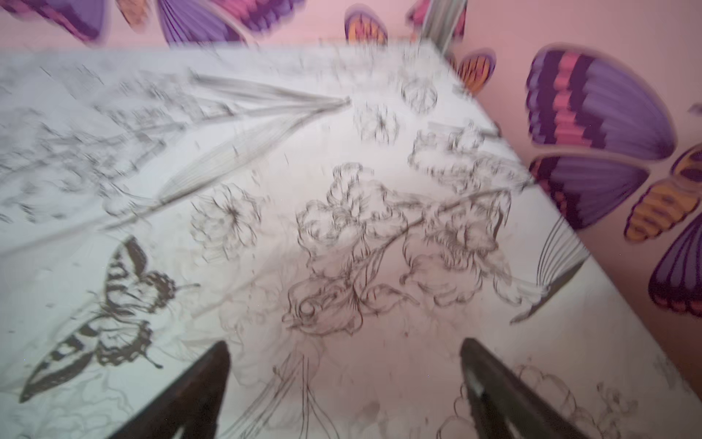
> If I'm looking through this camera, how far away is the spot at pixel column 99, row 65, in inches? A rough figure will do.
approx. 10 in
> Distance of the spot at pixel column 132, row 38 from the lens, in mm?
approx. 308 mm
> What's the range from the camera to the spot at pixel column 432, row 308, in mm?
approx. 177 mm
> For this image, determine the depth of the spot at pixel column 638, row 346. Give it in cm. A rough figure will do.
approx. 18 cm
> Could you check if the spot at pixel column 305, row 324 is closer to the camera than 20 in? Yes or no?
yes
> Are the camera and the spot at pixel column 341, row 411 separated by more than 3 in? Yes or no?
yes
